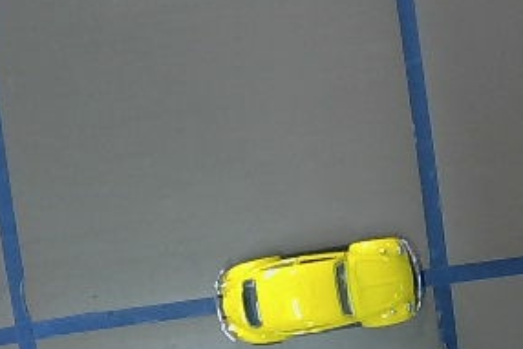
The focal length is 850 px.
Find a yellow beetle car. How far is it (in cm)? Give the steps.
Position in the image: (275, 298)
Edge pixels: (219, 309), (421, 275)
Size in pixels = √((421 − 219)² + (309 − 275)²) = 205 px
Real size ≈ 11.2 cm
Distance = focal length × real size / size in pixels = 850 × 11.2 / 205 = 46.4 cm
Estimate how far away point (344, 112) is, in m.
0.47
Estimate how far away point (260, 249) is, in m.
0.48
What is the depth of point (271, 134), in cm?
47.7
